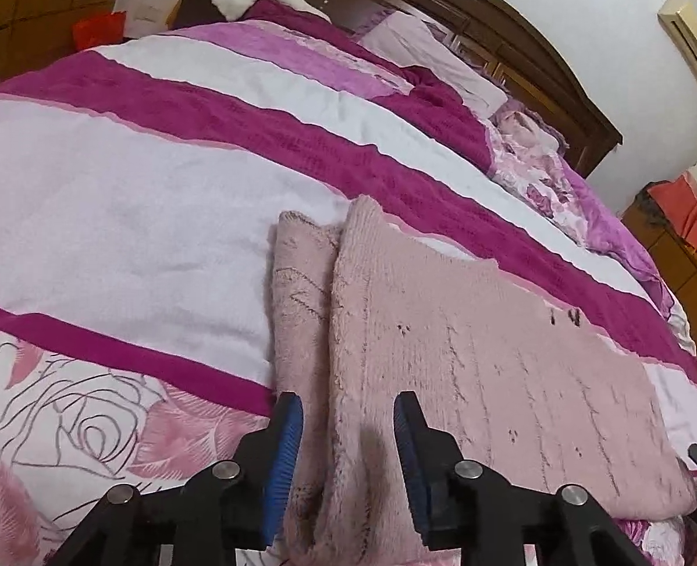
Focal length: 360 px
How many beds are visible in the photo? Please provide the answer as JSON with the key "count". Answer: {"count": 1}
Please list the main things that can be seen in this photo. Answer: Bed, striped floral bedding, pillow, pink knitted garment, wooden headboard, gripper
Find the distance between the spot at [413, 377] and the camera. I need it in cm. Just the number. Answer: 17.4
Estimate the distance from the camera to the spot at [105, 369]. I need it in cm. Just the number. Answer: 11.9
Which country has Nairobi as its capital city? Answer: Nairobi is the capital city of Kenya.
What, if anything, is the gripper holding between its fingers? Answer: Nothing appears to be held
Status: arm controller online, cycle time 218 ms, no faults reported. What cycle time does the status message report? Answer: 218 ms
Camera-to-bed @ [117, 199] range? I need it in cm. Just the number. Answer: 18.2
